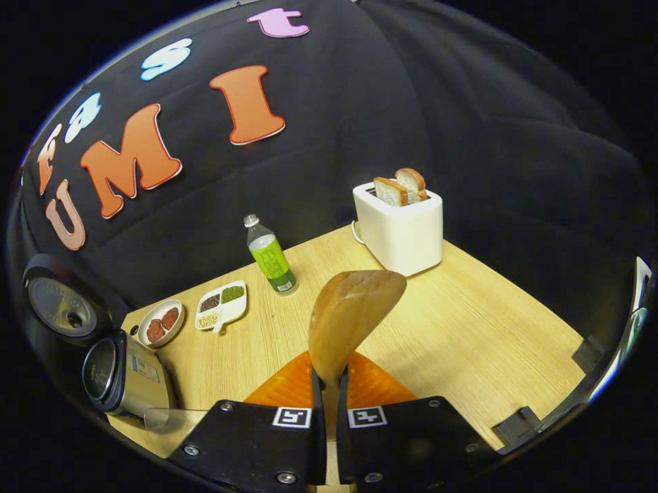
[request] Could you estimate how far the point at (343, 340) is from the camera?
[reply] roughly 9.3 cm
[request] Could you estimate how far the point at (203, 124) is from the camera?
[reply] roughly 45.2 cm
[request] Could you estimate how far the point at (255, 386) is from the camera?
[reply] roughly 28.0 cm
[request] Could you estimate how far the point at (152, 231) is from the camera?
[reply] roughly 54.1 cm
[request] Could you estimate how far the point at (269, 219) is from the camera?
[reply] roughly 66.0 cm
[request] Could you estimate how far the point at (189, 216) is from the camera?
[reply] roughly 56.8 cm
